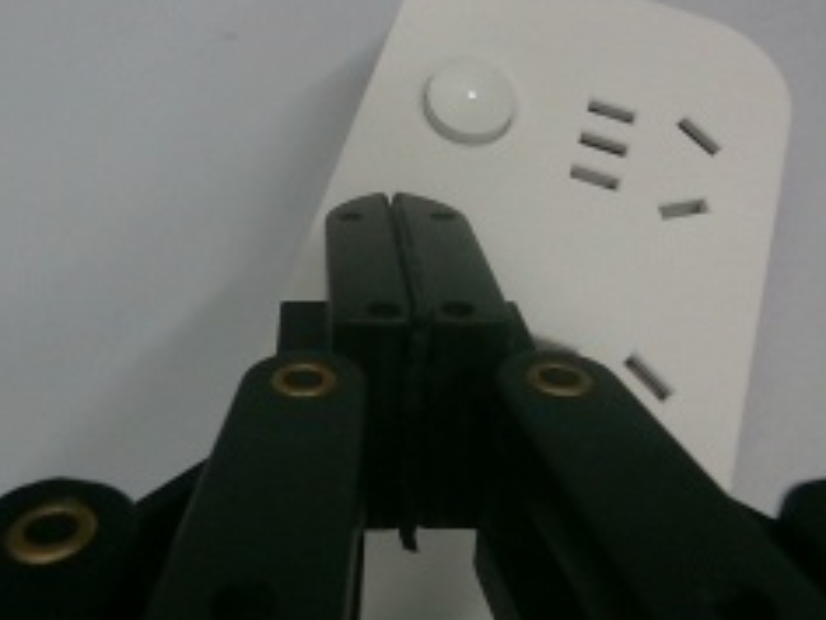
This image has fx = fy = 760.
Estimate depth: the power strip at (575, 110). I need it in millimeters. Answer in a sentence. In this image, the depth of the power strip at (575, 110) is roughly 125 millimeters.
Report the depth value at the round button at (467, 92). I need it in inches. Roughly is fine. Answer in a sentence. The depth of the round button at (467, 92) is 5 inches.
